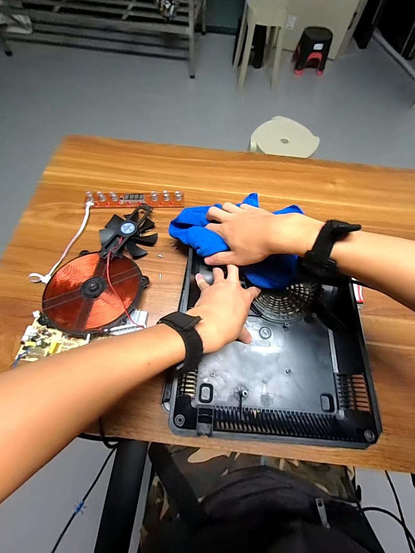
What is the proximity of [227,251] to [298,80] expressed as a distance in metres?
2.490

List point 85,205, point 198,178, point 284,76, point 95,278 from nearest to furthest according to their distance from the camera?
point 95,278, point 85,205, point 198,178, point 284,76

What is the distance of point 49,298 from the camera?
15.76 inches

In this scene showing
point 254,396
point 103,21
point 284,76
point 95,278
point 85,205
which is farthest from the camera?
point 284,76

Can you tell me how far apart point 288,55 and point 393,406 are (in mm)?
2721

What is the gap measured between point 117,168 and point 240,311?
1.491 ft

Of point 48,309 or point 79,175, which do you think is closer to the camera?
point 48,309

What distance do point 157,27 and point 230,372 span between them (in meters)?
2.423

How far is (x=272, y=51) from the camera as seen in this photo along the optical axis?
1.854 metres

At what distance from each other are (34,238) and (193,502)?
0.544 meters

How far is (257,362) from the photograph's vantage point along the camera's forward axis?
38.6 centimetres

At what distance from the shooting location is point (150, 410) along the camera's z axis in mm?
379

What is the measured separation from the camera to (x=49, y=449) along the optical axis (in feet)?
0.558

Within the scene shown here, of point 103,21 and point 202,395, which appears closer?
point 202,395

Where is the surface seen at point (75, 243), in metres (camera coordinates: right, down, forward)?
(-0.256, -0.066, 0.473)

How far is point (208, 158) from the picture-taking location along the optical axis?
23.03 inches

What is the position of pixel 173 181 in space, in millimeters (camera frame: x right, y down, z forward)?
(-78, -217, 553)

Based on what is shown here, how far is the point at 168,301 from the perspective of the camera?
43.7cm

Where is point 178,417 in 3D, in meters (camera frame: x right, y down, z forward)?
(-0.038, 0.183, 0.326)

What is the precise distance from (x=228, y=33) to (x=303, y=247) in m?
2.746

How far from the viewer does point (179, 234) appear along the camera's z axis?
0.409 metres

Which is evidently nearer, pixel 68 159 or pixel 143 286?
pixel 143 286

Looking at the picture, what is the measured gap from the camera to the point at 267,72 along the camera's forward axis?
217.7cm
